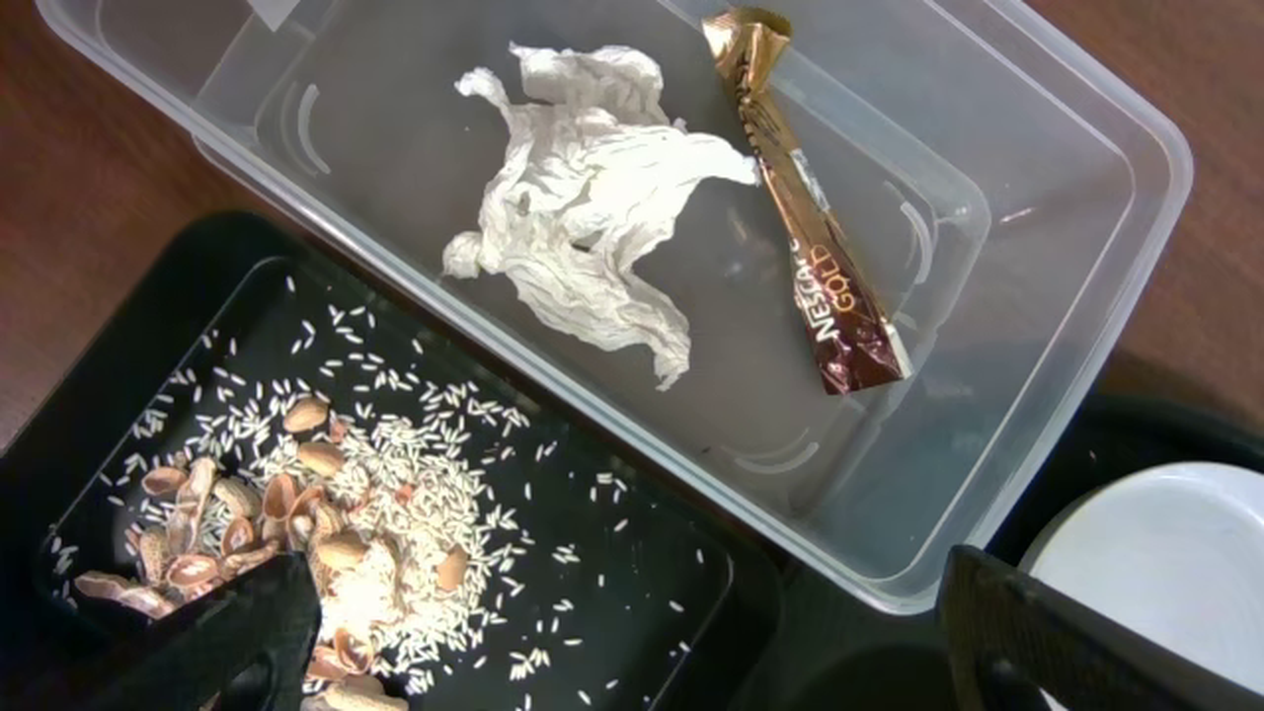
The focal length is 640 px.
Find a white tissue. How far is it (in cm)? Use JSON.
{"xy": [589, 188], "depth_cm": 24.6}
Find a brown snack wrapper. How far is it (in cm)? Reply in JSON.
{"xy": [858, 348], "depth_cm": 27.1}
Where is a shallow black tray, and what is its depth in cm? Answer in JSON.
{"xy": [212, 299], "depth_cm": 26.7}
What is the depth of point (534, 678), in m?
0.274
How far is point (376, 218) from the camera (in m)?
0.276
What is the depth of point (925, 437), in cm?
25.5
